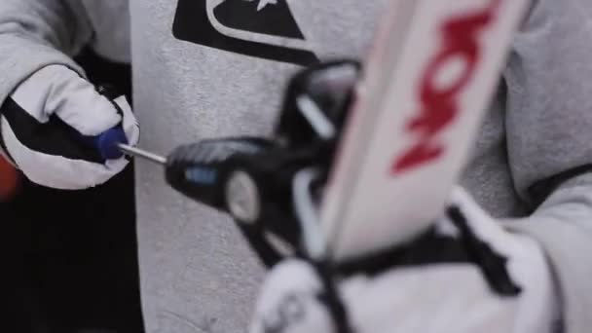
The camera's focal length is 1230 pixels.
Input: What's the length of the vector from the screwdriver shaft at pixel [142, 154] to the blue screwdriver handle at pixel [107, 142] in centimeters? Digits only.
Output: 10
Input: Say the depth of the screwdriver shaft at pixel [142, 154]. Measure in centimeters. Digits only.
Output: 120
Input: Planning a pinch grasp on the blue screwdriver handle at pixel [107, 142]: how wide is it in centimeters? Digits only.
Output: 3
